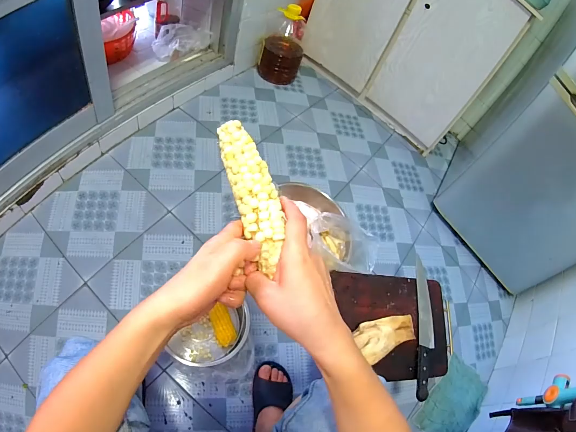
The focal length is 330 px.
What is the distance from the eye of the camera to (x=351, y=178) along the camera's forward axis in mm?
1137

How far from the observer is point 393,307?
0.754 m

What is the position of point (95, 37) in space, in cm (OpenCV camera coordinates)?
(-43.1, -45.5, 62.0)

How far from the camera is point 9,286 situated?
62.7 centimetres

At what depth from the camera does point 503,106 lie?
1.161 m

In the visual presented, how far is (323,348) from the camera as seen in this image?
27.5 cm

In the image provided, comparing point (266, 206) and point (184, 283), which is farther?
point (266, 206)

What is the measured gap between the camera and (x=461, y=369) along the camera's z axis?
0.911 meters

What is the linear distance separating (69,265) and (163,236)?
0.271 m

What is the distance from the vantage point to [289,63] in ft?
4.090

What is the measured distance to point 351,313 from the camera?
2.340ft

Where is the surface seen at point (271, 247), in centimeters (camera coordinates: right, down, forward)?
(-1.6, 3.0, 32.1)

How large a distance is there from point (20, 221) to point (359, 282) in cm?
94.2

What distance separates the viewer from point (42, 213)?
757 mm

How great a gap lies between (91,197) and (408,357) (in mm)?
935

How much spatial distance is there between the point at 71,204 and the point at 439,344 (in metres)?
1.069

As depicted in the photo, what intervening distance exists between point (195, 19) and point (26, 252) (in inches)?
42.31

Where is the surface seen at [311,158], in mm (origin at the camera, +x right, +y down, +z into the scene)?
(84, -195, 1123)

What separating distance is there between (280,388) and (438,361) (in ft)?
1.324
